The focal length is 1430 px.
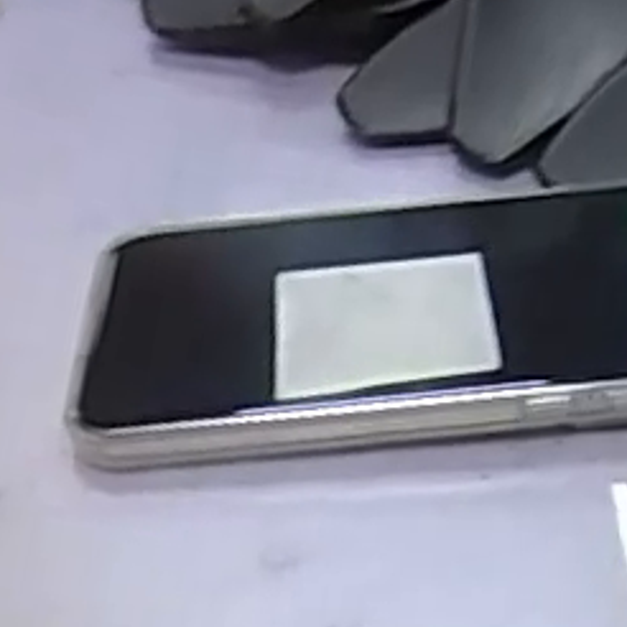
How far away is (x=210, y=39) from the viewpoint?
436mm

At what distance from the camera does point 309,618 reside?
0.280 metres

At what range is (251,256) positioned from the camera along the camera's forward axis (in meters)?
0.365

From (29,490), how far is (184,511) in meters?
0.035

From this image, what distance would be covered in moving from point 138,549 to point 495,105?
0.159m

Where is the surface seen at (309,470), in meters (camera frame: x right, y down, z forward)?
(-0.001, 0.033, 0.306)

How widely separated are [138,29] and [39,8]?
0.053 m

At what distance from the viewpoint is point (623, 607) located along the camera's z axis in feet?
0.888

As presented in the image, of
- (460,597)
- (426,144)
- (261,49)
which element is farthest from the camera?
(261,49)

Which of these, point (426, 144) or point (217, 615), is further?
point (426, 144)

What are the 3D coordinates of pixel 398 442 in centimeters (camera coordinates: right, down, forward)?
(1.8, 2.8, 30.6)

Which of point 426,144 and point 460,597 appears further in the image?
point 426,144

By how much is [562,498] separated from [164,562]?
8.3 centimetres

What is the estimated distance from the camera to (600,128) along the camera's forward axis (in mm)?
365

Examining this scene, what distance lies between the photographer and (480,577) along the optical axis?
281 millimetres

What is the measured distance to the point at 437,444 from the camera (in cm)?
30.5

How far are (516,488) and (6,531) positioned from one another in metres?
0.107

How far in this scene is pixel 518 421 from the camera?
0.995 ft

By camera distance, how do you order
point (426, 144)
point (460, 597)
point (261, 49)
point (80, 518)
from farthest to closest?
point (261, 49) → point (426, 144) → point (80, 518) → point (460, 597)

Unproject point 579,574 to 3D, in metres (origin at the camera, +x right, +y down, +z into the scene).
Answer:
(0.052, 0.051, 0.277)

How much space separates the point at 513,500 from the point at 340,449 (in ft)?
0.128

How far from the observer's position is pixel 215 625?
28.2 cm

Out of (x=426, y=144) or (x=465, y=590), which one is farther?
(x=426, y=144)
